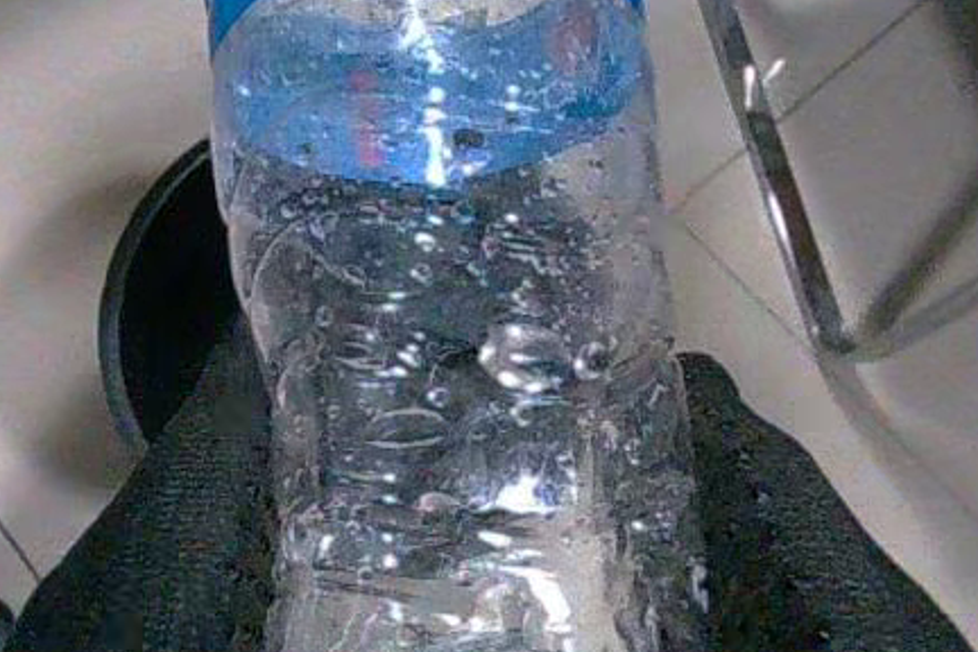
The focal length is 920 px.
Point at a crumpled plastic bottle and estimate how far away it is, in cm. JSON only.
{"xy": [444, 327], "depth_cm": 7.7}
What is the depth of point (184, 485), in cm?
7.1
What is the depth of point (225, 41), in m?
0.086
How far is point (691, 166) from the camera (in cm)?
71.7
